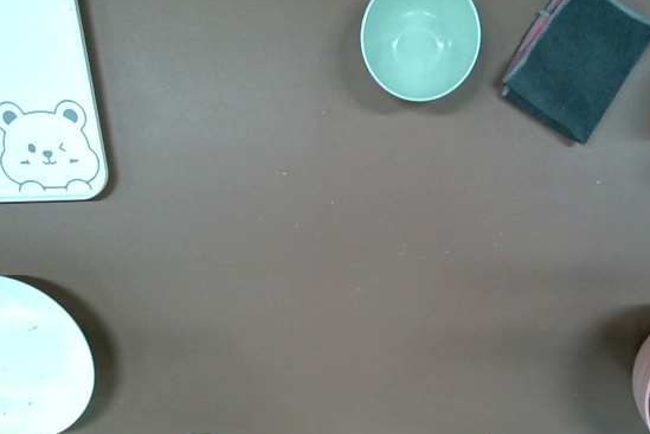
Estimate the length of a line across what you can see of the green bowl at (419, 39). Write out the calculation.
Real size ≈ 12.1 cm
Edges: (361, 48), (478, 48)
Size in the image = 478 - 361 = 117 px
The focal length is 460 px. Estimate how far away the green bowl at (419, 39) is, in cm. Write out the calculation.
Depth = focal length * real size / size in the image = 460 * 12.1 / 117 = 47.6 cm
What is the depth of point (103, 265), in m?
0.57
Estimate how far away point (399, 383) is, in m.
0.61
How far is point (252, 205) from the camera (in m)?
0.55
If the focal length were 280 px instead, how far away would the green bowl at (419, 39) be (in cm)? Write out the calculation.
Depth = focal length * real size / size in the image = 280 * 12.1 / 117 = 29.0 cm
